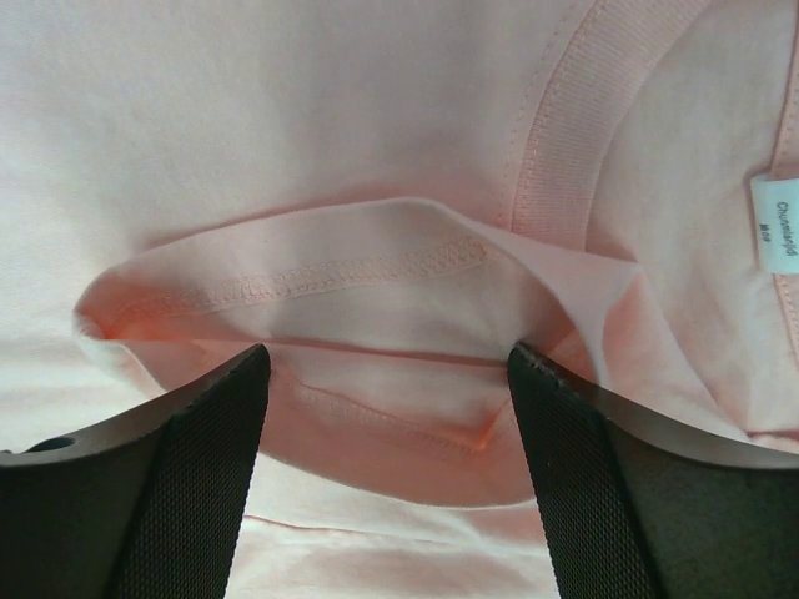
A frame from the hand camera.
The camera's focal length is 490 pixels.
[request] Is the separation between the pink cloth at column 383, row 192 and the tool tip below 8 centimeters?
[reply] yes
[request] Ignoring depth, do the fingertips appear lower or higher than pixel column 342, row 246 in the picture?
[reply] lower
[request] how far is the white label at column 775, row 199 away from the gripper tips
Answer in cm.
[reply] about 10.9 centimeters
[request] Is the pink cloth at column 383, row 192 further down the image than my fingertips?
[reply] no
